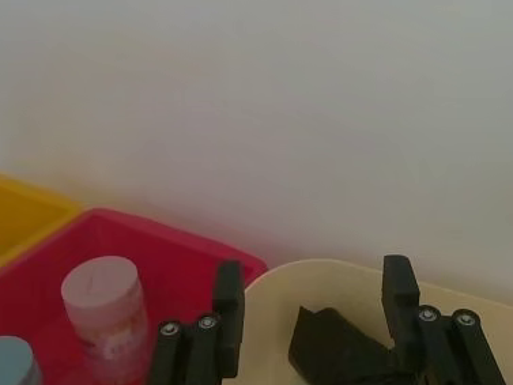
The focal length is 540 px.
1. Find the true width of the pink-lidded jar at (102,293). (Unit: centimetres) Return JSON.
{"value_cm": 4.4}
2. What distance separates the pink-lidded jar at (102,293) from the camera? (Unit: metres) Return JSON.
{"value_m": 0.346}
